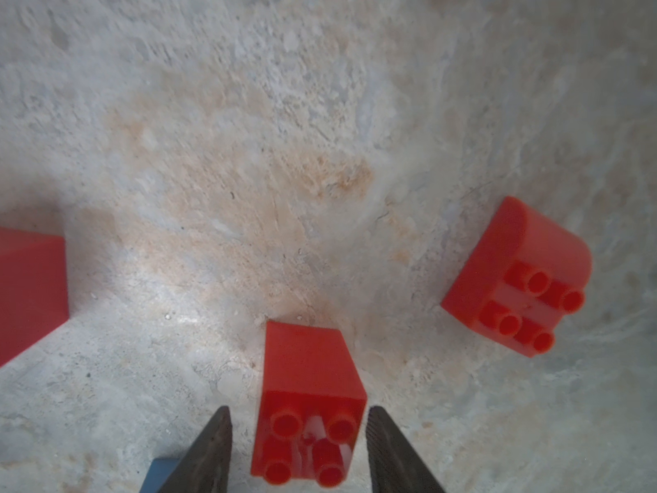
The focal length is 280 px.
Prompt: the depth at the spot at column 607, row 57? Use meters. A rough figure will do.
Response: 0.11 m.

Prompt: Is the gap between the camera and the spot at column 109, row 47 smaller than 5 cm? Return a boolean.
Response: False

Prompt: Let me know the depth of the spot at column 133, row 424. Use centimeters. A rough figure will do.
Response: 11 cm.

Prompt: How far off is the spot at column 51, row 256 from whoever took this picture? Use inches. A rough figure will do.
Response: 3 in.

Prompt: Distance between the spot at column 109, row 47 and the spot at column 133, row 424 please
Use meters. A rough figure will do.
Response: 0.14 m.

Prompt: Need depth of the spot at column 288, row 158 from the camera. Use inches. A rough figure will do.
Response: 4 in.

